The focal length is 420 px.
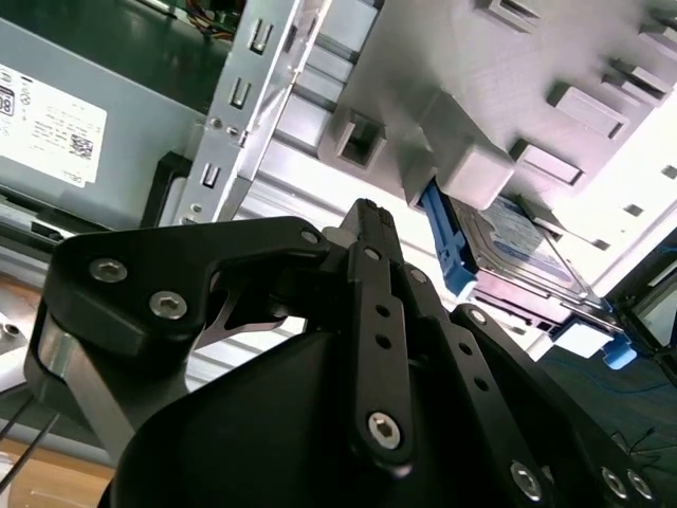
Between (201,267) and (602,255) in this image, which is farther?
(602,255)

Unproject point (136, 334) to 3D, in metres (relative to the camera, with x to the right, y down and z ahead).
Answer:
(-0.033, 0.014, 0.068)

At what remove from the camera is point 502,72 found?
1.000 ft

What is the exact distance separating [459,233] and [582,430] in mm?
165

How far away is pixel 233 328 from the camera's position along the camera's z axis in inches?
4.11

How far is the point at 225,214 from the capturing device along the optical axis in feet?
0.970

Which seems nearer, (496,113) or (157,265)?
(157,265)

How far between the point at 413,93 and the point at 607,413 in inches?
75.81

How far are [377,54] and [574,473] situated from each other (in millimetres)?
292

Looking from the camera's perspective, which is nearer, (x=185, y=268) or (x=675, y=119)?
(x=185, y=268)

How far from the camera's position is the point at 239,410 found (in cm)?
6.5

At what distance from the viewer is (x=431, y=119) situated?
0.308 m

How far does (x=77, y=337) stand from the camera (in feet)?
0.239

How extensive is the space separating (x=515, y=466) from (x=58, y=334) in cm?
8.2

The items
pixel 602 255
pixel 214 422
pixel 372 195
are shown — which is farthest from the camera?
pixel 602 255

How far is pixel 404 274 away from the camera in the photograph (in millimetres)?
124

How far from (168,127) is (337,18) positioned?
0.176 m

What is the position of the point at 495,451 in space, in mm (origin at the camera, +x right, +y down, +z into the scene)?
(26, 33, 68)

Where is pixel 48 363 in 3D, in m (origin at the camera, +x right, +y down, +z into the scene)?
(-0.056, 0.021, 0.079)

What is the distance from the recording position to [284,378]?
74mm

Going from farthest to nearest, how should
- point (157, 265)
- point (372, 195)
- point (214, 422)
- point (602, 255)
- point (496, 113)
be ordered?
1. point (602, 255)
2. point (372, 195)
3. point (496, 113)
4. point (157, 265)
5. point (214, 422)

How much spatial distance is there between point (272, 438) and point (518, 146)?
32.5 centimetres

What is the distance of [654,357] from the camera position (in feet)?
3.589
